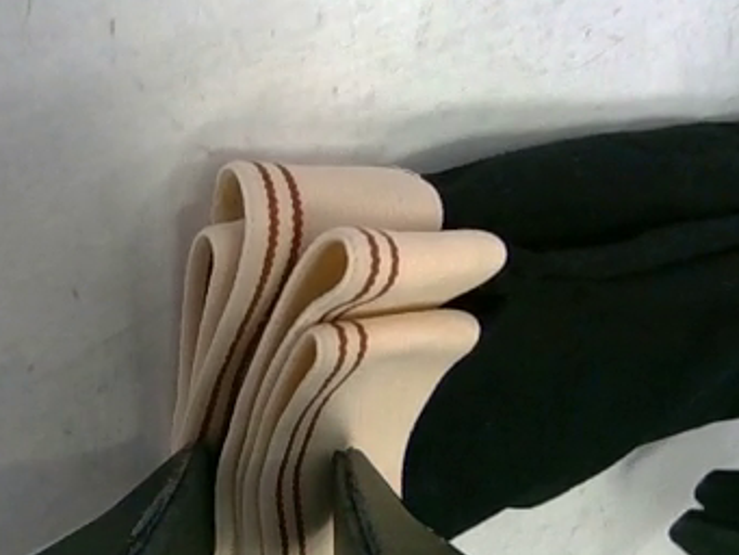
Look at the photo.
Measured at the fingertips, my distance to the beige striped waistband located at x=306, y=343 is 29 mm.
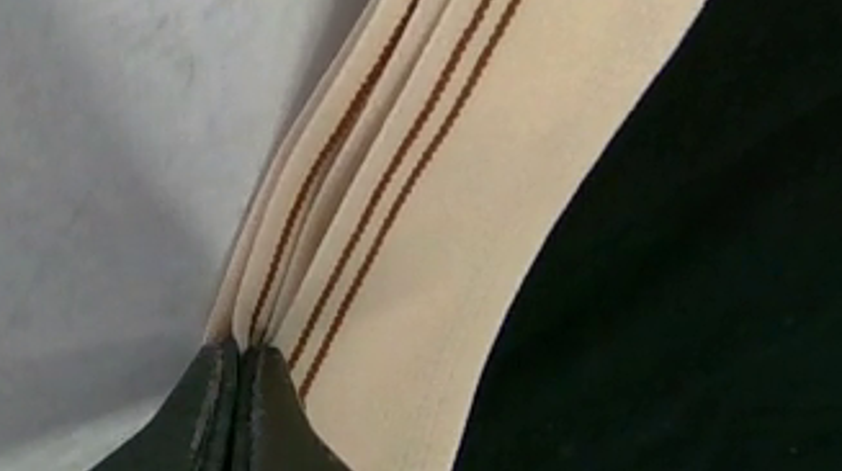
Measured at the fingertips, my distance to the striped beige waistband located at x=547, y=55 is 61 mm.
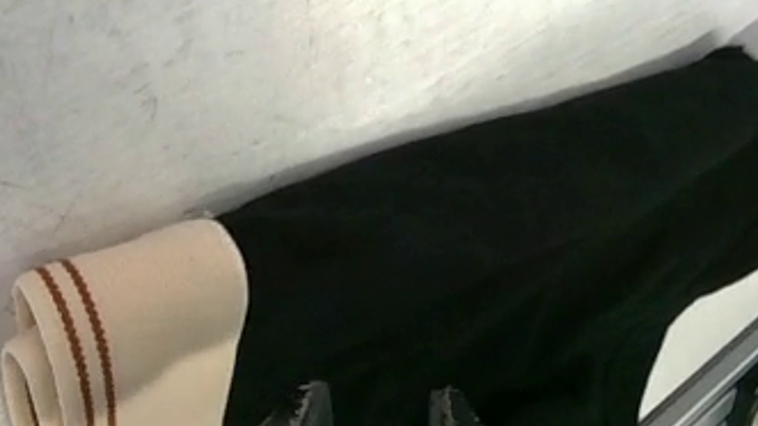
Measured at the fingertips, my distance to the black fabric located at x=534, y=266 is 88 mm.
